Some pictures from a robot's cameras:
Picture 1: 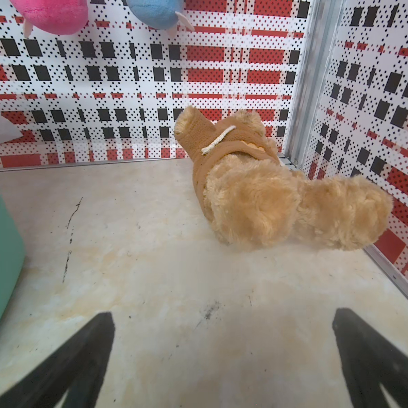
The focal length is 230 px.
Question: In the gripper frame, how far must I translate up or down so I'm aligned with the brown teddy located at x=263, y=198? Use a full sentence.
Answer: In the end effector frame, the vertical misalignment between the approach axis and the brown teddy located at x=263, y=198 is 1.7 cm up.

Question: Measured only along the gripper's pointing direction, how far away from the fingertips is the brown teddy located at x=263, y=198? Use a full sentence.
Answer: Projected onto the approach axis, the distance from the fingertips to the brown teddy located at x=263, y=198 comes to 8.3 cm.

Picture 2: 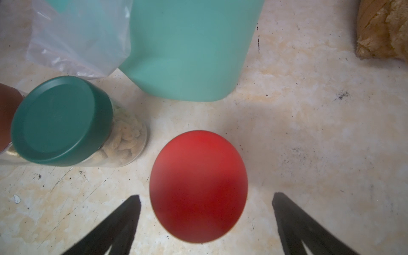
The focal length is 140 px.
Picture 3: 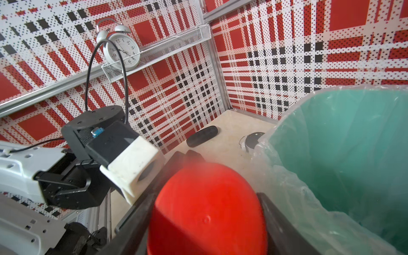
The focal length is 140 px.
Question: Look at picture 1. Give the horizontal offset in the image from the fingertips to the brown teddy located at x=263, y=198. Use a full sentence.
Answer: The lateral move that lines the hand up with the brown teddy located at x=263, y=198 is 2.9 cm right.

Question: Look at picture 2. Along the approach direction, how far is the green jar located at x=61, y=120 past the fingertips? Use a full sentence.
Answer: Along where the gripper points, the separation between its tips and the green jar located at x=61, y=120 is 5.7 cm.

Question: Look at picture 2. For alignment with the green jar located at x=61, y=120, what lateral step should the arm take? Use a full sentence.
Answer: The lateral shift required before the jaws line up with the green jar located at x=61, y=120 is 13.5 cm left.

